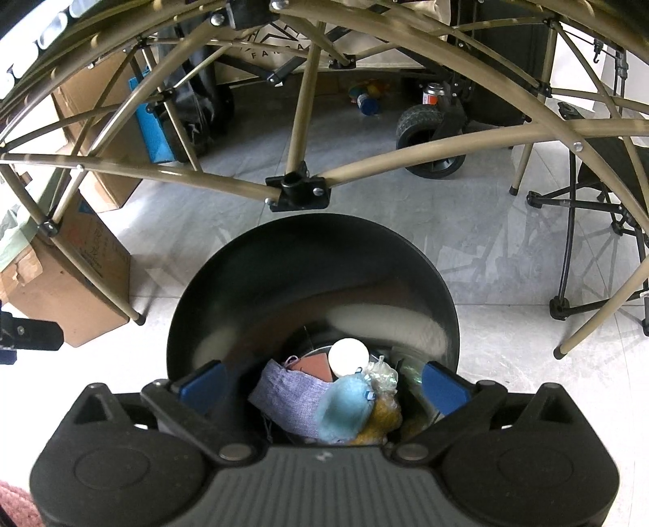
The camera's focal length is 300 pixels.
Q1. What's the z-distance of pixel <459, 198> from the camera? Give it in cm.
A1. 62.8 cm

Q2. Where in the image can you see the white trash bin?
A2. This image doesn't seem to have a white trash bin in it.

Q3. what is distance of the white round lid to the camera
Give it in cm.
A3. 43.5 cm

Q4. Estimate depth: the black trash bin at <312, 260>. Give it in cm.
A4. 29.5 cm

